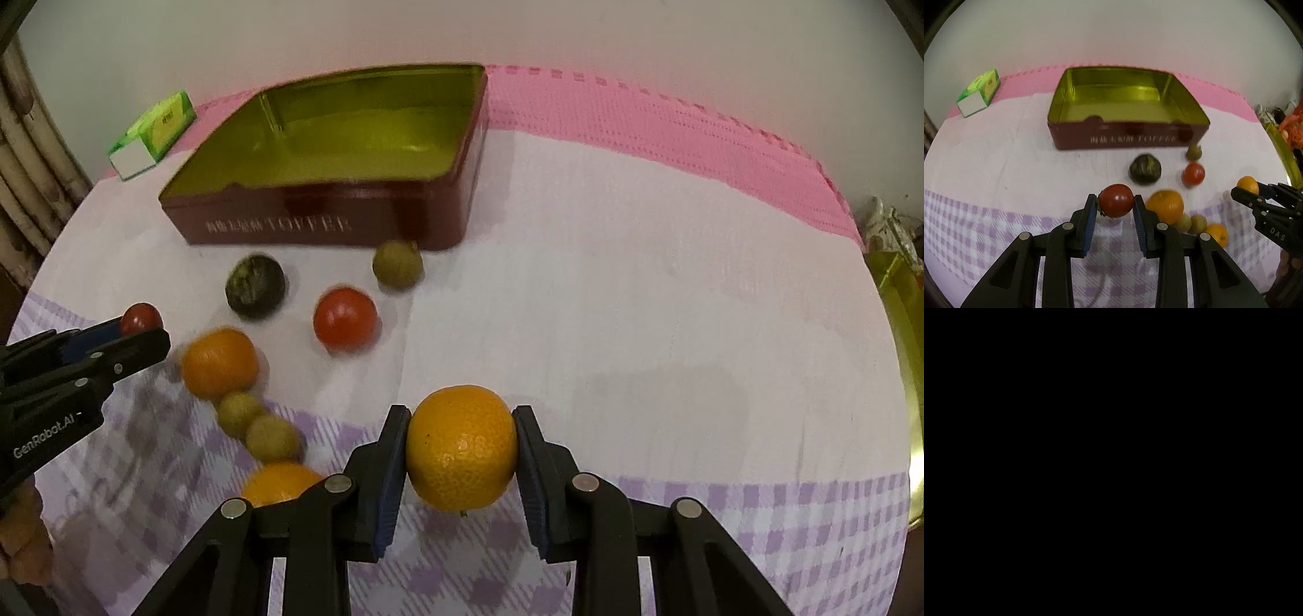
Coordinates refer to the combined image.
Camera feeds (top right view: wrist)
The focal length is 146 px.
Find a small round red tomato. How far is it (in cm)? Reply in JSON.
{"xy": [1116, 201], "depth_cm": 10.5}
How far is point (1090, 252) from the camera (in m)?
0.13
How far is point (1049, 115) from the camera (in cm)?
16.3
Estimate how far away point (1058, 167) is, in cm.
18.0
